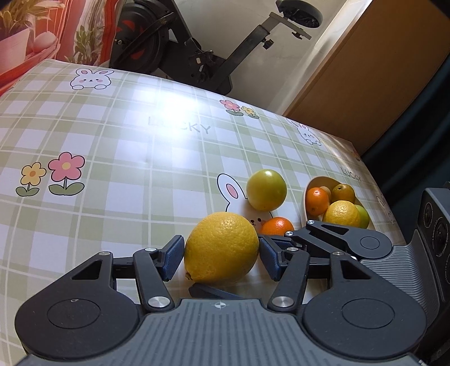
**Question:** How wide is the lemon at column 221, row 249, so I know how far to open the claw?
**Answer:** 0.051 m

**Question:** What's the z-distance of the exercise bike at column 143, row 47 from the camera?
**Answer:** 0.829 m

